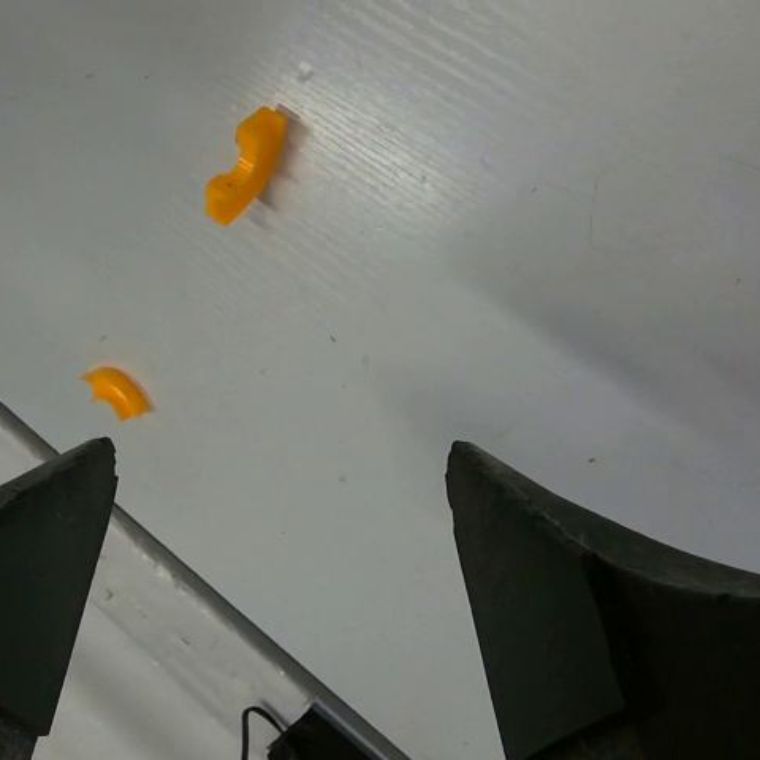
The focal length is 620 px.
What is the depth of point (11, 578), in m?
0.097
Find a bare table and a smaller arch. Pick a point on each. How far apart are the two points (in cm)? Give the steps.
Bare table: pixel (494, 238), depth ≈ 20.5 cm
Smaller arch: pixel (116, 391), depth ≈ 33.1 cm
Gap across the image ≈ 17.1 cm
Depth gap = 33.1 - 20.5 = 12.6 cm
Distance = √(gap across the image² + depth gap²) = √(17.1² + 12.6²) = 21.2 cm
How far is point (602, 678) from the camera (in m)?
0.071
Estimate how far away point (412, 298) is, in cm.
22.9
